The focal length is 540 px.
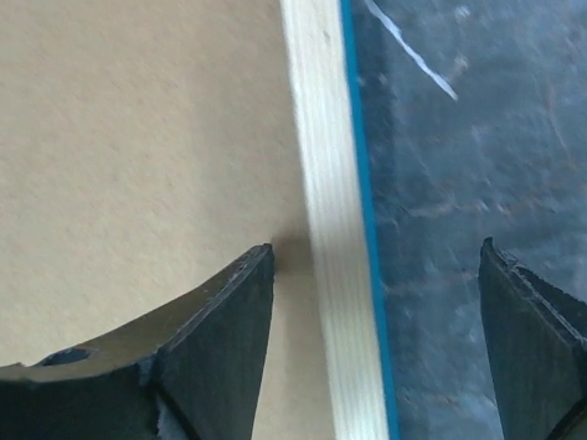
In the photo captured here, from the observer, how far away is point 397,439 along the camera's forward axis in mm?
164

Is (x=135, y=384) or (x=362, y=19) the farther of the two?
(x=362, y=19)

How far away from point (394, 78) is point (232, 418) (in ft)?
0.320

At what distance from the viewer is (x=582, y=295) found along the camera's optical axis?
0.478 feet

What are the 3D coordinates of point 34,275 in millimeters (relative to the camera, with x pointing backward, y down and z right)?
(-188, 18, -81)

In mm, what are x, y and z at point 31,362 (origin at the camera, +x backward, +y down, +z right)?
(-193, 46, -84)

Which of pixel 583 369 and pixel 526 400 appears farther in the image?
pixel 526 400

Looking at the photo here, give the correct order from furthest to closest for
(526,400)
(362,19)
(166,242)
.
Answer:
(166,242)
(362,19)
(526,400)

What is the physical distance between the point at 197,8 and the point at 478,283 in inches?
4.51

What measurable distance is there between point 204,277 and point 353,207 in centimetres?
5.1

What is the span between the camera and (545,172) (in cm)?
14.3

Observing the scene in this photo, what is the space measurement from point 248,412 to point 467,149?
0.293 feet

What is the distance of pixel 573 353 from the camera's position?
0.071m

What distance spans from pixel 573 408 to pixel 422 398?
0.095m

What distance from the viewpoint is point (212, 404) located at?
0.097 meters

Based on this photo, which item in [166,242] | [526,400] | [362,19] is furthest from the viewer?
[166,242]

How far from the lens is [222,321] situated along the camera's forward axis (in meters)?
0.103

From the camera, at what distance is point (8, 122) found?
179 mm

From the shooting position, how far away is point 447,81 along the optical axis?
0.146 meters

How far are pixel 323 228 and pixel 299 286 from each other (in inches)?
0.88

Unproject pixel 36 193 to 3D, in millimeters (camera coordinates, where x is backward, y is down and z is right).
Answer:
(-183, -9, -79)

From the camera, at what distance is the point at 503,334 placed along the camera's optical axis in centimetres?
11.3

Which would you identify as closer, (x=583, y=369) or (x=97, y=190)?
(x=583, y=369)
